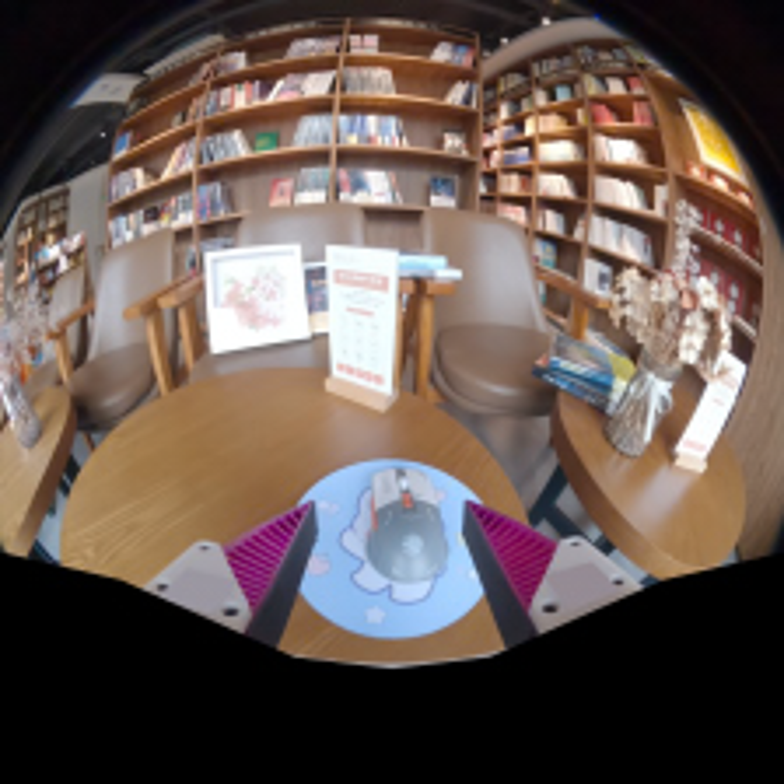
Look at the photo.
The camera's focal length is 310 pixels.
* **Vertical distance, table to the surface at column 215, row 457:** 0 millimetres
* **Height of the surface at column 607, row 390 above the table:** 21 millimetres
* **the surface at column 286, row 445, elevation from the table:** 0 millimetres
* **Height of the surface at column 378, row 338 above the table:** 99 millimetres
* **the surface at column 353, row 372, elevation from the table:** 36 millimetres
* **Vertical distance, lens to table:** 265 millimetres
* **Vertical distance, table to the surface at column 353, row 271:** 182 millimetres
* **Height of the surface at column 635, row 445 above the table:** 23 millimetres
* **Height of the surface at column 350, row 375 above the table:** 30 millimetres
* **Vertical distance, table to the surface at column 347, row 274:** 177 millimetres
